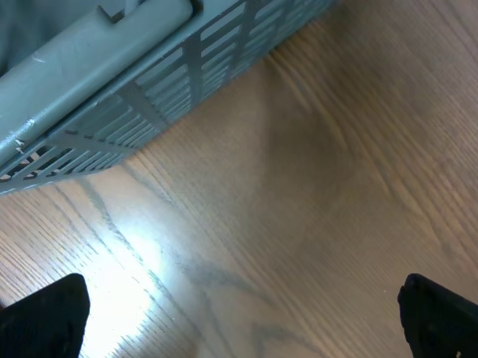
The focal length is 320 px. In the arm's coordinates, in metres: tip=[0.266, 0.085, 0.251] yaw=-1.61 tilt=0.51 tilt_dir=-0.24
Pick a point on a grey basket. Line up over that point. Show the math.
Grey basket: at (83, 95)
Spot straight below the gripper: (213, 219)
Error right in the picture: about -0.041 m
Error up in the picture: about 0.053 m
Picture right, in the arm's axes = (cos(yaw), sin(yaw)) = (cos(-1.61), sin(-1.61)) = (-0.039, -0.999)
Picture up, in the arm's axes = (-sin(yaw), cos(yaw)) = (0.999, -0.039)
Move = error right * picture right + error up * picture up = -0.041 * (-0.039, -0.999) + 0.053 * (0.999, -0.039) = (0.055, 0.039) m
New position = tip + move = (0.266, 0.085) + (0.055, 0.039) = (0.321, 0.124) m
Distance to move = sqrt(0.055^2 + 0.039^2) = 0.067 m
Lined up to begin with (within 0.02 m)? 0.067 >= 0.02, so no
